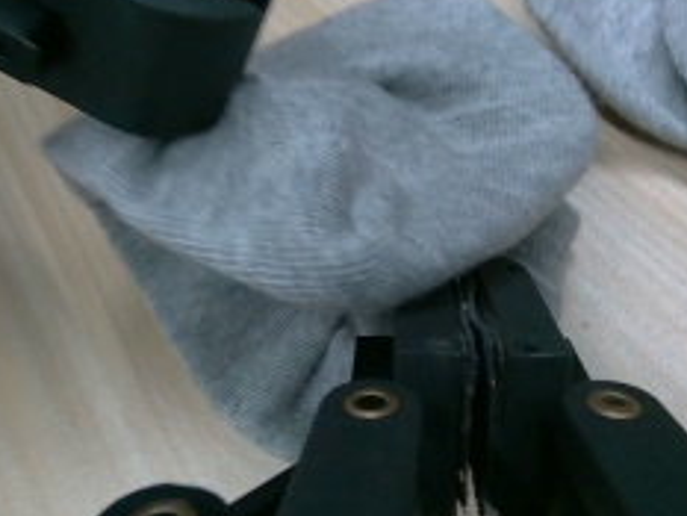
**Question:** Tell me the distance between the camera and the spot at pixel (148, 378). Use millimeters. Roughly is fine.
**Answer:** 127mm.

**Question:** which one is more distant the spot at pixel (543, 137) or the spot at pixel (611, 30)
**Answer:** The spot at pixel (611, 30).

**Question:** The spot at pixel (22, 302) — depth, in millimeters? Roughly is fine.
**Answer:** 142mm.

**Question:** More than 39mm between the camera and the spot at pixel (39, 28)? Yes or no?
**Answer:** Yes.

